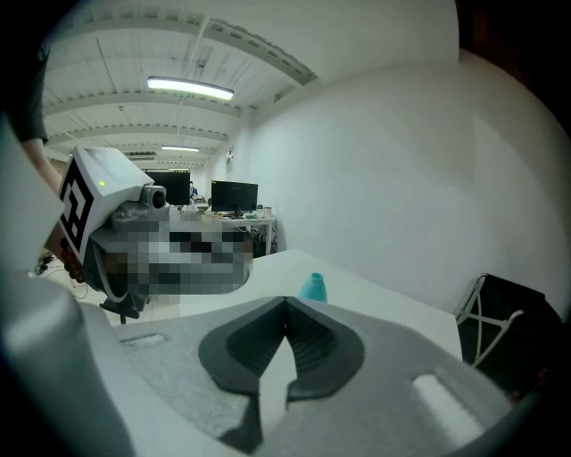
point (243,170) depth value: 2.41 metres
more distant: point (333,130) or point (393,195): point (333,130)
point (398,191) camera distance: 0.84 metres
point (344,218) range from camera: 1.21 metres
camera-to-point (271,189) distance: 1.95 metres
